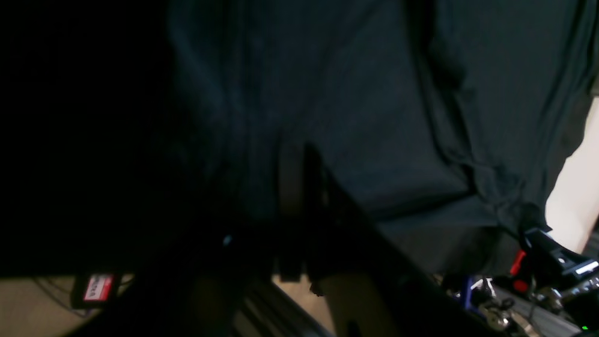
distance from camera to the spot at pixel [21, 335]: 73.7 centimeters.
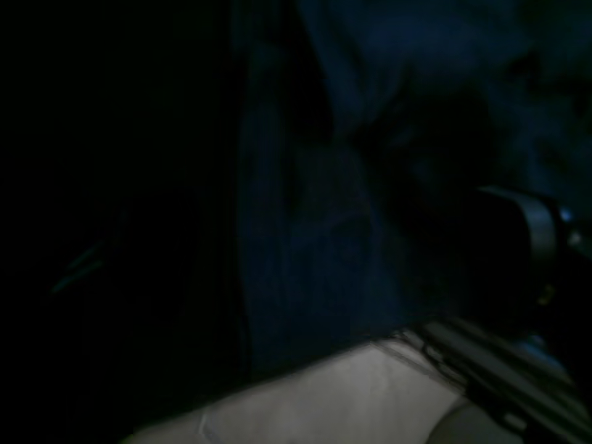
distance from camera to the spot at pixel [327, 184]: 13.2 centimeters.
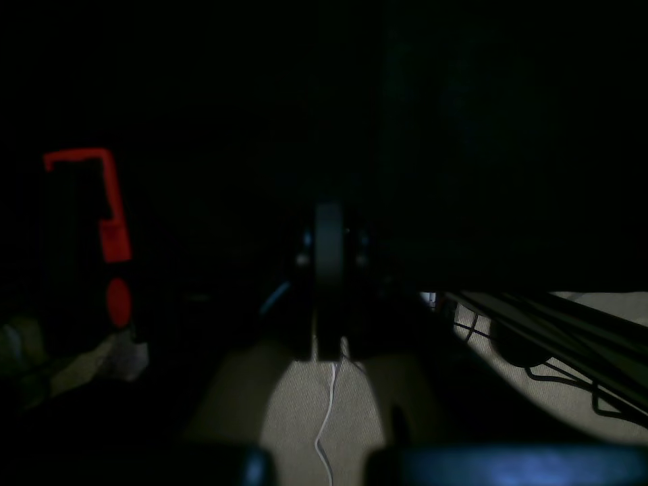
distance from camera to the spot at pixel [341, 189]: 19.1 centimeters.
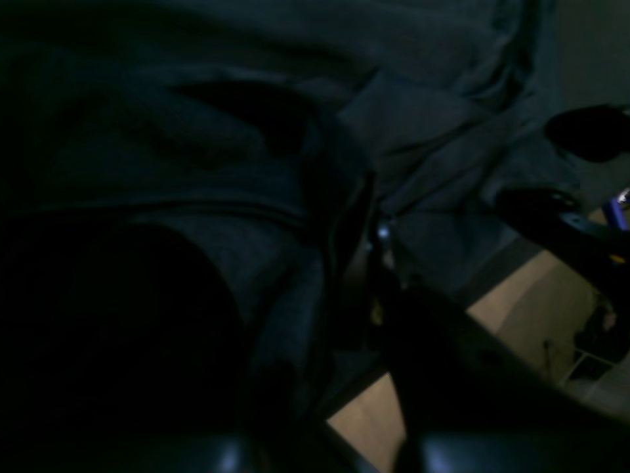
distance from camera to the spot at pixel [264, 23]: 15.5 centimeters.
